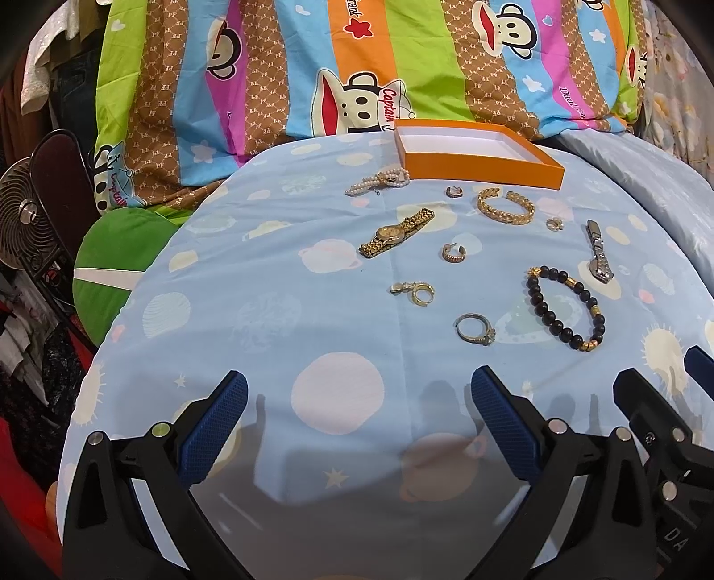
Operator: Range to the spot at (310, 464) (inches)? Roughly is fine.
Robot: ~4 inches
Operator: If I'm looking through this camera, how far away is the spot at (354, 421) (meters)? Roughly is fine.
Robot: ~0.12 meters
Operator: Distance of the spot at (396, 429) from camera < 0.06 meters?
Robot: no
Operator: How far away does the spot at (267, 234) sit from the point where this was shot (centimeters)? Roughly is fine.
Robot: ~24 centimeters
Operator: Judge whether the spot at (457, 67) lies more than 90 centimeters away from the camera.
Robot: no
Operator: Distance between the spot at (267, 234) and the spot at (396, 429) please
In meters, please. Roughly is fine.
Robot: ~0.19 meters
